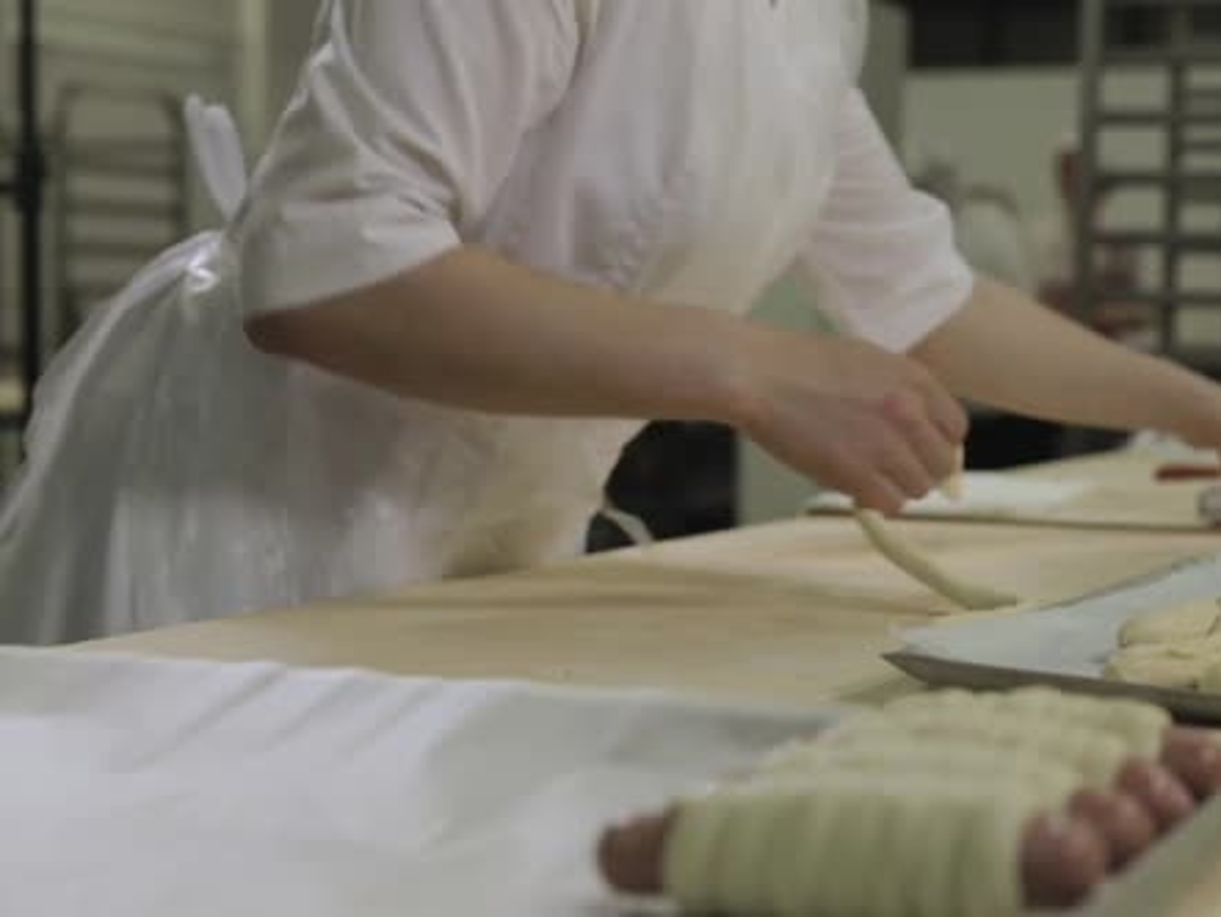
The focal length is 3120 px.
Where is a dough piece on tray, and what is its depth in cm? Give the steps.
Location: (1017, 719)
Endpoints: (832, 730), (1169, 722)
Span in pixels = sqrt((1169 - 832)^2 + (730 - 722)^2) = 337 px
True span ≈ 13.3 cm
Distance from the camera = focal length * true span / span in pixels = 3120 * 13.3 / 337 = 123.1 cm
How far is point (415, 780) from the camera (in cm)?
131.2
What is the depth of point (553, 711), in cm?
133.9
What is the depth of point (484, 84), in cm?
172.1
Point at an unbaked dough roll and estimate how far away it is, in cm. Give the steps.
Location: (954, 760)
Endpoints: (769, 758), (1120, 766)
Span in pixels = sqrt((1120 - 769)^2 + (766 - 758)^2) = 351 px
True span ≈ 13.4 cm
Distance from the camera = focal length * true span / span in pixels = 3120 * 13.4 / 351 = 119.1 cm
